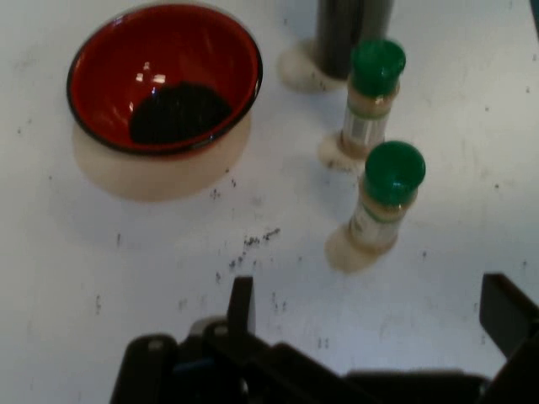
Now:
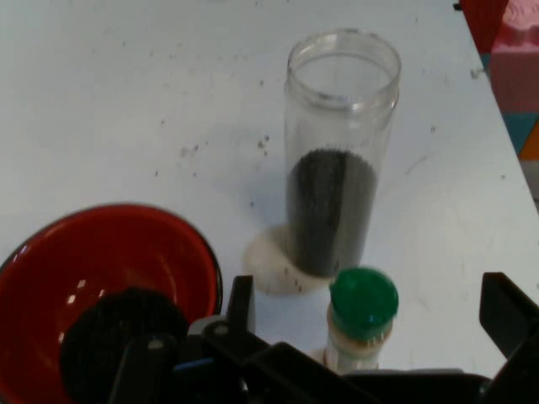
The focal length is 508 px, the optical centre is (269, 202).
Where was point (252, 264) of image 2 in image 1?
[284, 70]
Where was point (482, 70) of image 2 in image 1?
out of view
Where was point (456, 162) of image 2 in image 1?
out of view
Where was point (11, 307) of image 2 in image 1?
[94, 73]
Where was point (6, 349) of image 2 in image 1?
[93, 103]
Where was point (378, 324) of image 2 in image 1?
[387, 80]
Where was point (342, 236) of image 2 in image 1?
[364, 34]
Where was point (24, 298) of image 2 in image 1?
[103, 69]
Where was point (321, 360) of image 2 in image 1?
[336, 140]
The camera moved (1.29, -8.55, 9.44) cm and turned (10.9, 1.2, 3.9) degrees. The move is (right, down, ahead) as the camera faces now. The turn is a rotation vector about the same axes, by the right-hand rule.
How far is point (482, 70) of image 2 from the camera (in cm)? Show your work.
In image 1: out of view, so can't triangulate
Estimated depth ≈ 54.9 cm
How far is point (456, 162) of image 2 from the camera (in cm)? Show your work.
In image 1: out of view, so can't triangulate
Estimated depth ≈ 47.1 cm
